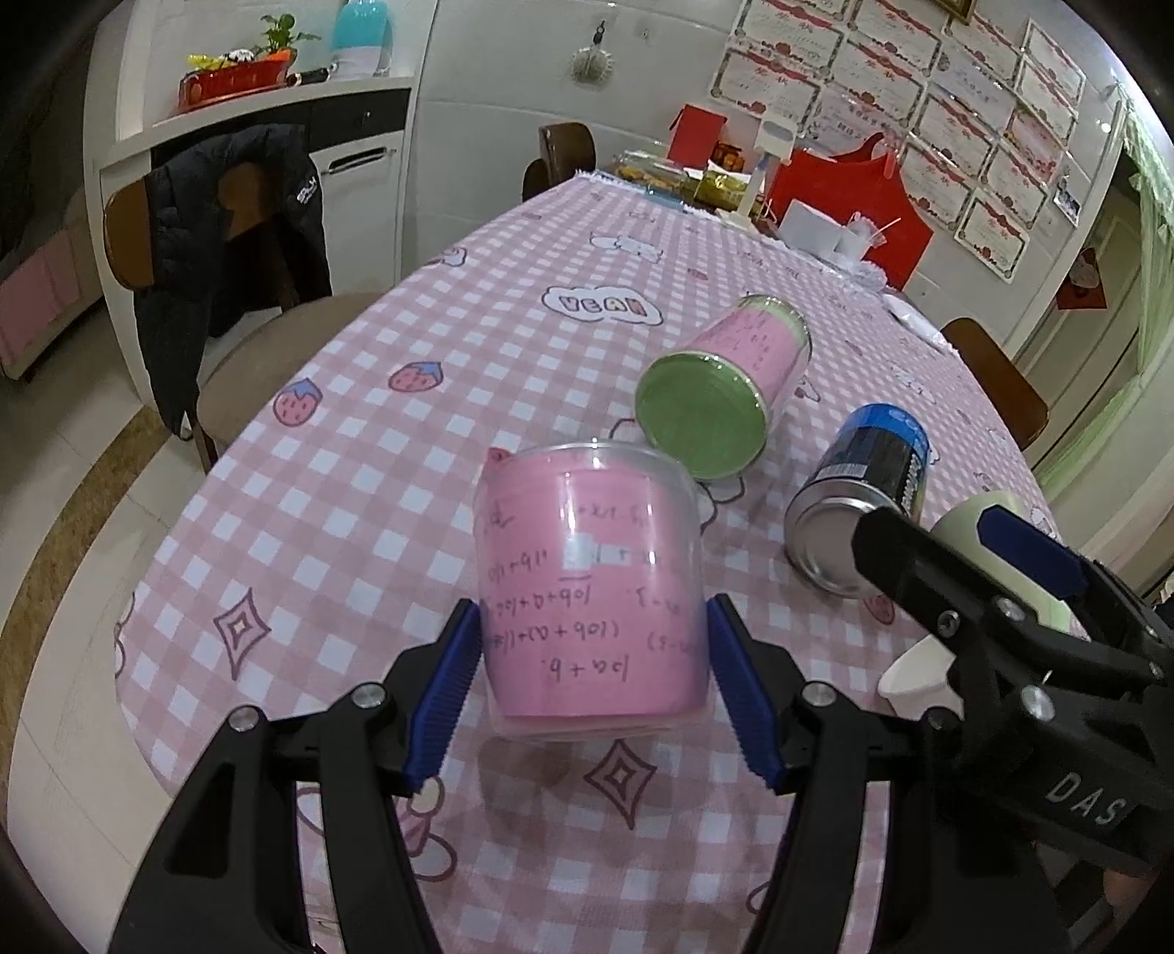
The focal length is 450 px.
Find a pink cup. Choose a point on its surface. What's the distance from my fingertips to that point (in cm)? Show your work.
Where the fingertips would meet: at (589, 609), depth: about 13.1 cm
Pink cup: at (588, 534), depth: about 10.0 cm
Ahead = object depth - fingertip depth = 10.0 - 13.1 = -3.1 cm
Right of the fingertips: about 0.0 cm
Down from the fingertips: about -2.5 cm
Distance = sqrt(ahead^2 + right^2 + down^2) = sqrt((-3.1)^2 + 0.0^2 + (-2.5)^2) = 4.0 cm
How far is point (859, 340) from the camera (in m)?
0.466
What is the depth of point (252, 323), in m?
0.727
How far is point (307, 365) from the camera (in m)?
0.206
